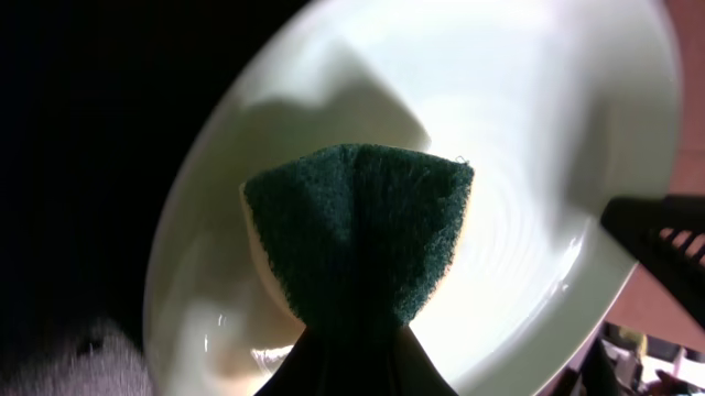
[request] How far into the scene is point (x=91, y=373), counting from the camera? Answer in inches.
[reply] Approximately 3.3in.
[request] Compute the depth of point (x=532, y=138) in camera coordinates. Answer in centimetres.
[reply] Around 13.3cm.
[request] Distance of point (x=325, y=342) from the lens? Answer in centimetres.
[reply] Its depth is about 7.3cm.
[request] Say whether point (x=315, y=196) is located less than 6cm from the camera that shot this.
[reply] no
